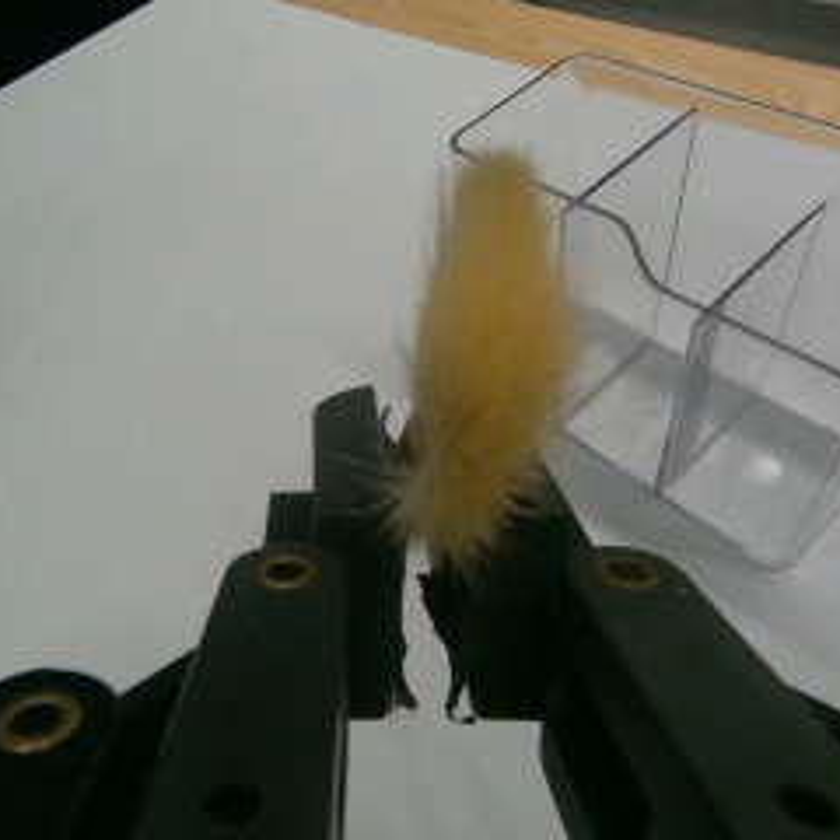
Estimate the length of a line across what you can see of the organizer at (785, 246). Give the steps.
True size ~ 11.5 cm
Opposite edges: (575, 438), (788, 113)
Apparent size = sqrt((788 - 575)**2 + (438 - 113)**2) = 389 px
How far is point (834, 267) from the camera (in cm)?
21.5
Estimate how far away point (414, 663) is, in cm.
23.1
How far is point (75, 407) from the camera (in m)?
0.330
